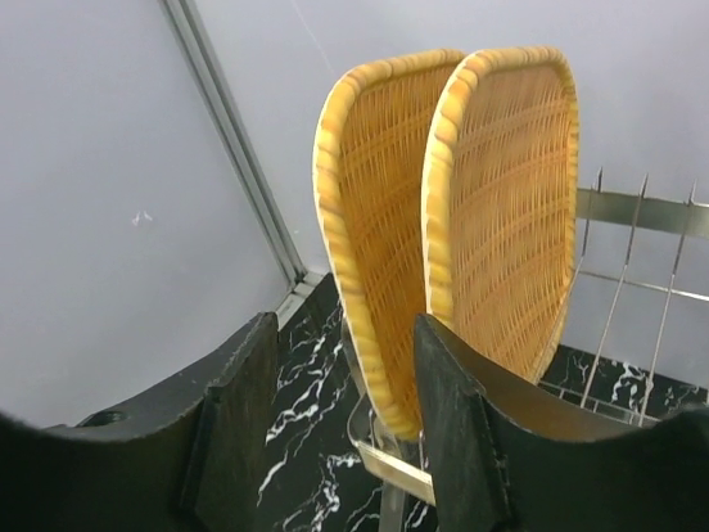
[INFO] the surface at (x=651, y=81) z distance from camera: 16in
[INFO] the surface at (x=596, y=131) rearward offset from the surface at (x=486, y=257): 8in
[INFO] the surface at (x=515, y=174)-the surface at (x=531, y=387) closer to camera: The surface at (x=531, y=387)
[INFO] farther from lens, the surface at (x=495, y=261) or the surface at (x=269, y=491): The surface at (x=269, y=491)
[INFO] Euclidean the surface at (x=269, y=491)–the surface at (x=596, y=131): 22in
[INFO] the surface at (x=531, y=387) to the surface at (x=495, y=261) straight line: 7in
